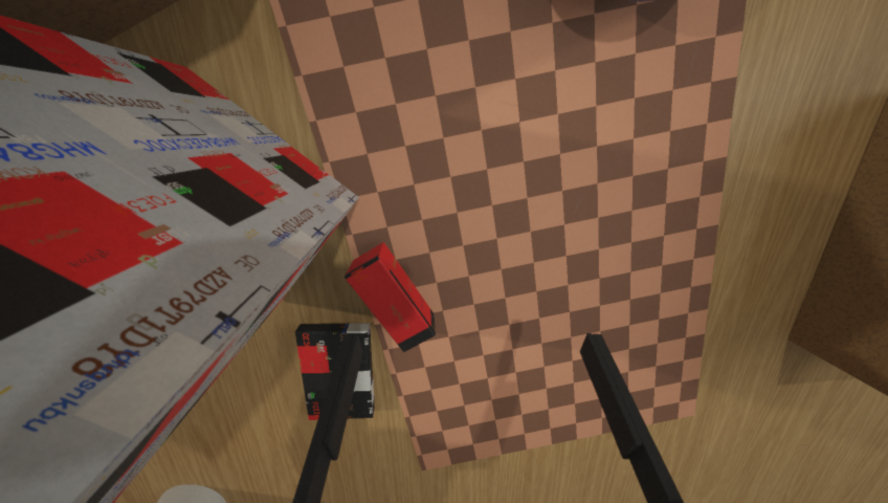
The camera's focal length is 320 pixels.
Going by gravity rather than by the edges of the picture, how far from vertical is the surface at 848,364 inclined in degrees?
0
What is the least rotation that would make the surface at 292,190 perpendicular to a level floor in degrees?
0
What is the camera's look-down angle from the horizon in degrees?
69
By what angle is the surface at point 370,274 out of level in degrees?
0
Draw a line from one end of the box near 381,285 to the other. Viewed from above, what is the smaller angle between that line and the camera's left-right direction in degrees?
60
